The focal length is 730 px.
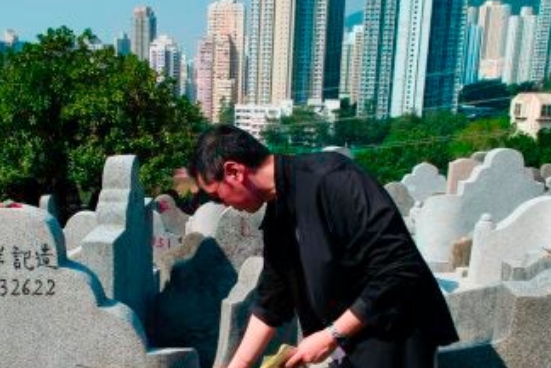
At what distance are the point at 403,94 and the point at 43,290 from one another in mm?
67377

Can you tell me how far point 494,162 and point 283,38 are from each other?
6647 cm

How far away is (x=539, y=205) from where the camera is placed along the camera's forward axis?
1067cm

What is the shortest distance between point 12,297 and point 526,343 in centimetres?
305

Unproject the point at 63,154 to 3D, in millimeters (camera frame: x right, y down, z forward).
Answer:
(-5202, -740, 17558)

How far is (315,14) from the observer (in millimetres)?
76982

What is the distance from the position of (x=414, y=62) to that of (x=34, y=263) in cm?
6838

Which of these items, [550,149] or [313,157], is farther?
[550,149]

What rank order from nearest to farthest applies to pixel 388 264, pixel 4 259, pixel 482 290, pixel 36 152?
1. pixel 388 264
2. pixel 4 259
3. pixel 482 290
4. pixel 36 152

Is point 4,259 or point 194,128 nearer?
point 4,259

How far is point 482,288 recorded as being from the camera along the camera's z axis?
6895 mm

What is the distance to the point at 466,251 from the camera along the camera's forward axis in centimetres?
1158

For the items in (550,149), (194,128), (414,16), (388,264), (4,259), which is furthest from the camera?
(414,16)

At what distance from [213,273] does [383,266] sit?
16.8 ft

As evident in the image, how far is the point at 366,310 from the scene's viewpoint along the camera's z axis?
2.82 m

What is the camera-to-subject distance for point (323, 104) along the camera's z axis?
68.3 m

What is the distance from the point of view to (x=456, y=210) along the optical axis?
12954 millimetres

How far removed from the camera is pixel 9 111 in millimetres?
16937

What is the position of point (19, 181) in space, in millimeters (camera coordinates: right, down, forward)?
(-6149, -77, 17029)

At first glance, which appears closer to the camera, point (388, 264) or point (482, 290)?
point (388, 264)

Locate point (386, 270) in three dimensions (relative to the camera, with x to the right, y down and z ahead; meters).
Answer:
(0.43, 0.33, 2.83)

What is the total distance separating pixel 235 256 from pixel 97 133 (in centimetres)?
1103

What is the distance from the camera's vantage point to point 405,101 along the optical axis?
6991 centimetres
